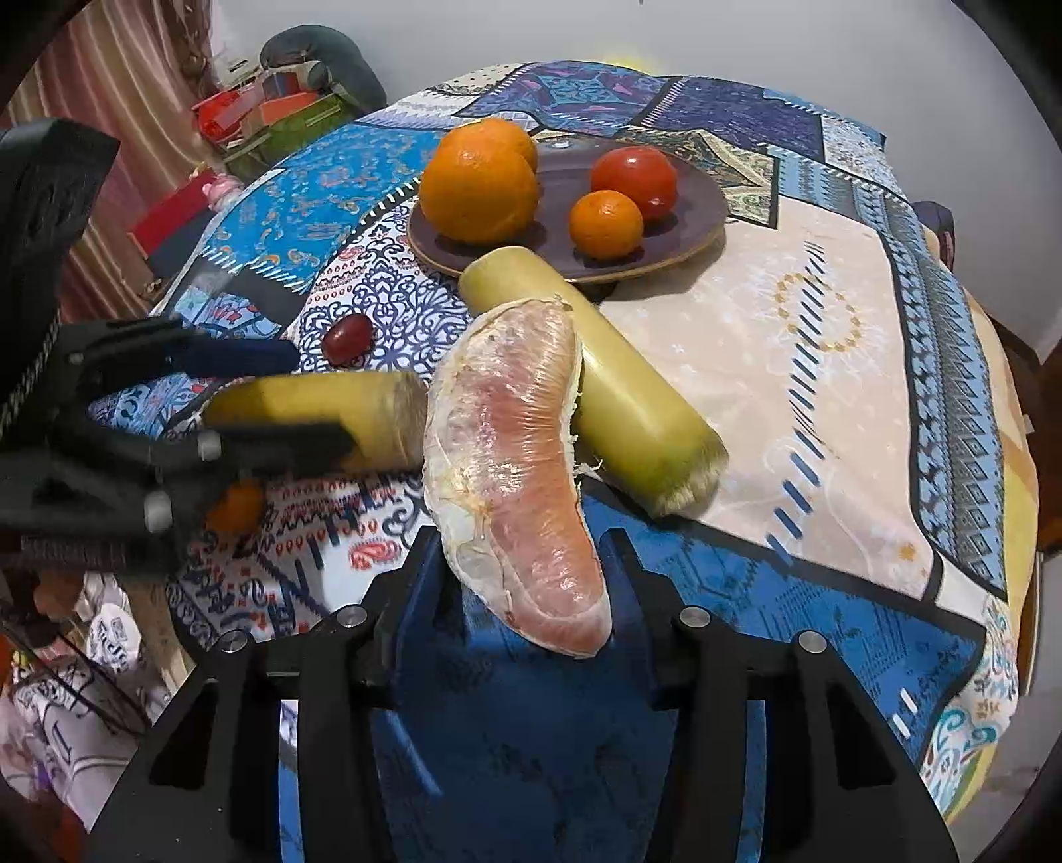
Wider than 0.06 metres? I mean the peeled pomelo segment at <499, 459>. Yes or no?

No.

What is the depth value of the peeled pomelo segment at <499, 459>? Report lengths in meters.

0.111 metres.

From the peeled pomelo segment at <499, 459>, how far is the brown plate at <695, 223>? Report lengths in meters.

0.179 metres.

